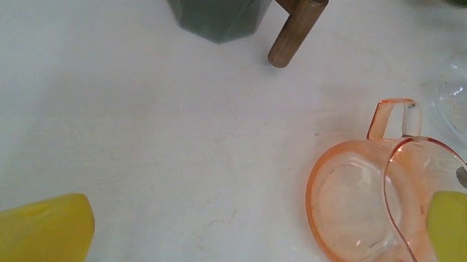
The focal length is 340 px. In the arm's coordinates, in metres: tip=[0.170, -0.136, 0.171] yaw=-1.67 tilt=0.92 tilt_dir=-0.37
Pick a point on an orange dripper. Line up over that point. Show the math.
Orange dripper: pixel (364, 205)
Going straight down, the gripper lands at: (184, 226)
Gap right in the image ≈ 0.149 m
Gap up in the image ≈ 0.016 m
Image right, in the arm's axes = (cos(yaw), sin(yaw)) = (cos(-1.67), sin(-1.67)) = (-0.099, -0.995)
Image up, in the arm's axes = (-sin(yaw), cos(yaw)) = (0.995, -0.099)
Move = gap right × image right + gap up × image up = 0.149 × (-0.099, -0.995) + 0.016 × (0.995, -0.099) = (0.001, -0.150) m
New position = tip + move = (0.170, -0.136) + (0.001, -0.150) = (0.171, -0.286) m
Length of the move = √(0.001² + (-0.150)²) = 0.150 m
Already lined up (within 0.02 m)? 0.150 ≥ 0.02, so no
